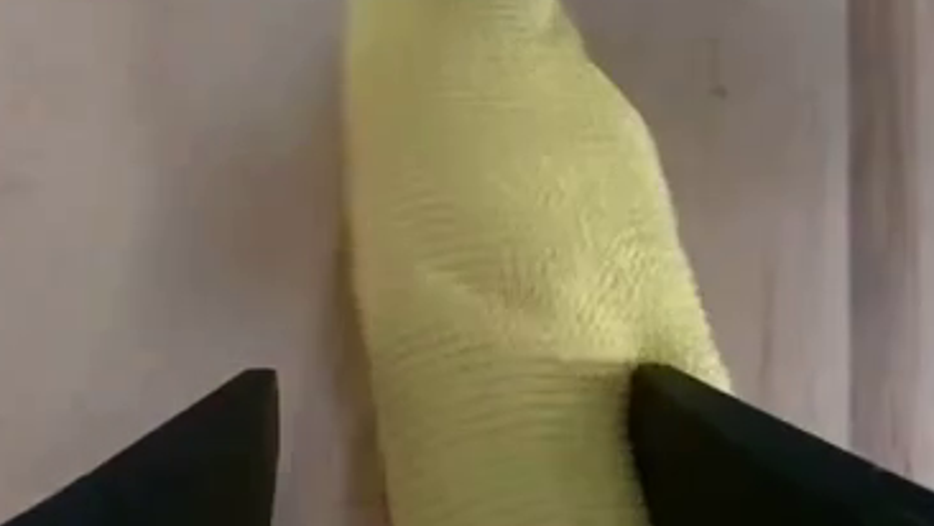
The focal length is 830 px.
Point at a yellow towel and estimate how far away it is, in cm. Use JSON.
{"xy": [521, 269], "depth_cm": 10.8}
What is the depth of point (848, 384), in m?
0.15
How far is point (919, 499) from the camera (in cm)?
6.8
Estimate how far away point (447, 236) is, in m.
0.11
